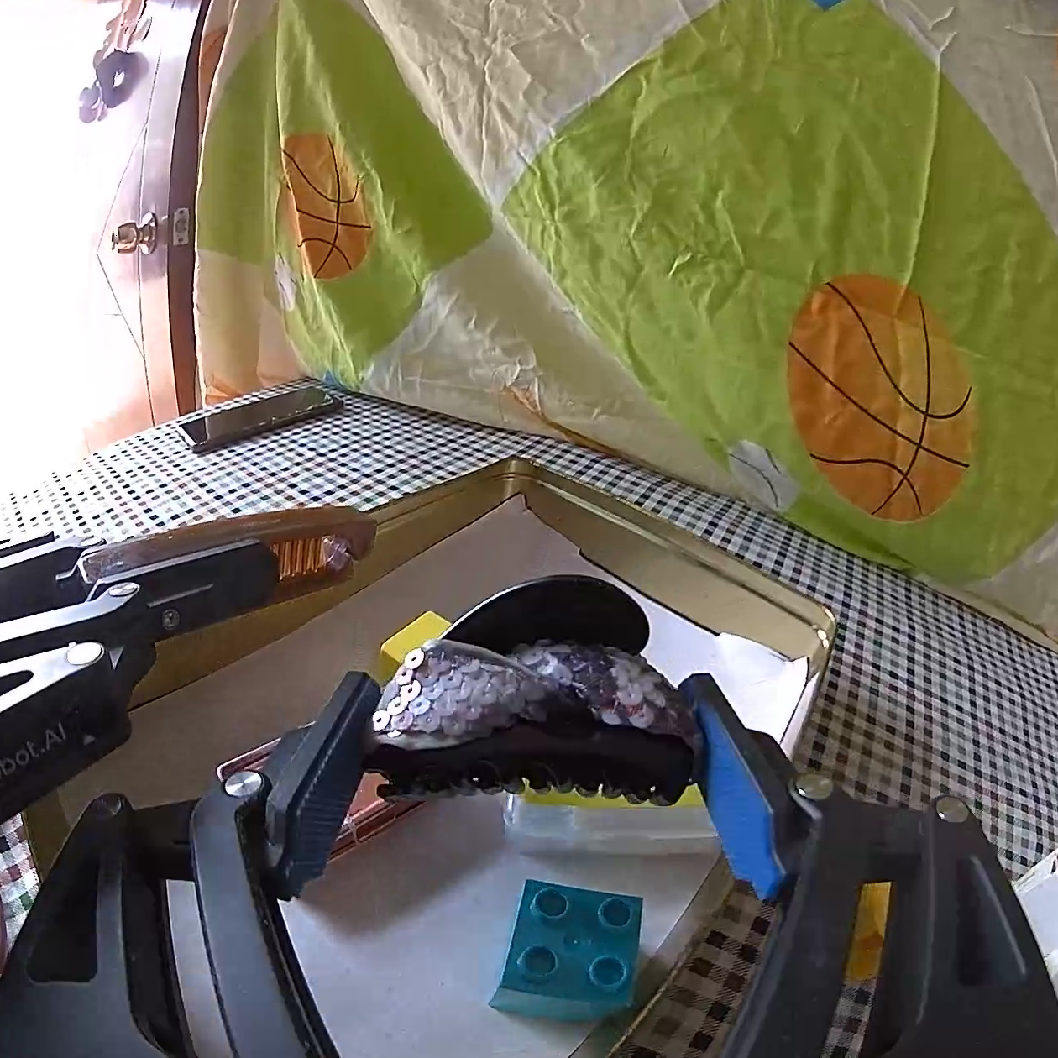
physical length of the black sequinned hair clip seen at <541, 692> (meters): 0.060
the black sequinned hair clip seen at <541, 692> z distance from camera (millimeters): 97
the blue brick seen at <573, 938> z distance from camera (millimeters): 93
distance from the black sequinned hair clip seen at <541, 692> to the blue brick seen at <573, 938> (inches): 2.4
